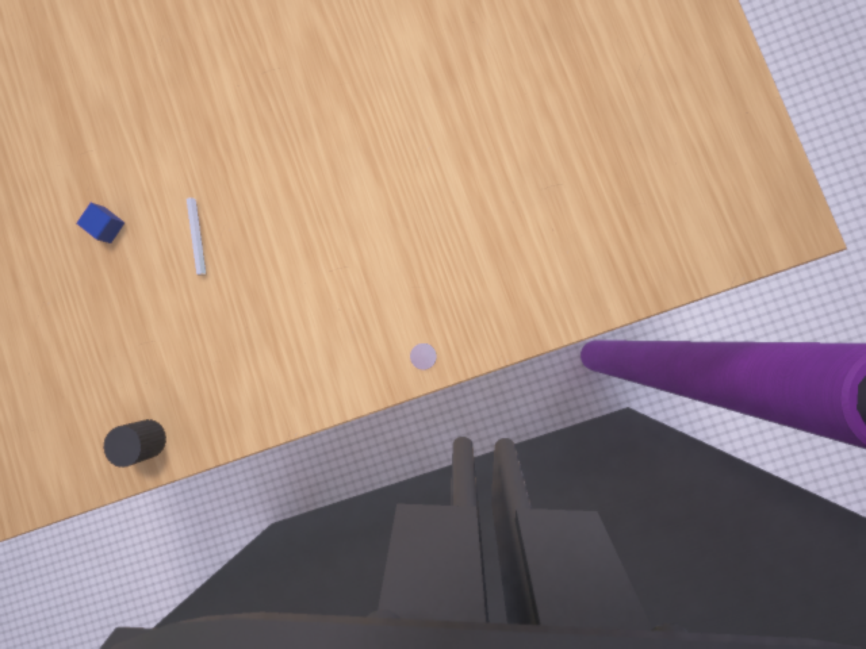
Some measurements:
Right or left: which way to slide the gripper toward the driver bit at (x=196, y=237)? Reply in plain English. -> Horizontally, the driver bit at (x=196, y=237) is offset from the gripper to the left.
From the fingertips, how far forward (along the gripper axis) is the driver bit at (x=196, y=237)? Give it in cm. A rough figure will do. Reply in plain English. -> The axial distance from the jaws to the driver bit at (x=196, y=237) is 31cm.
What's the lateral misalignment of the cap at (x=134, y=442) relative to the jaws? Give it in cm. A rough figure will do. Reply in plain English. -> For the fingers to line up with the cap at (x=134, y=442), the hand should shift 30cm to the left.
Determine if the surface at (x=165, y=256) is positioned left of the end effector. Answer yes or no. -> yes
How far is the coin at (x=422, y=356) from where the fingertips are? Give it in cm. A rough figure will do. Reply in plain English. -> Straight-line range from the fingertips to the coin at (x=422, y=356): 27cm.
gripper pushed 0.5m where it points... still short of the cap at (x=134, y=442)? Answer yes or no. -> no
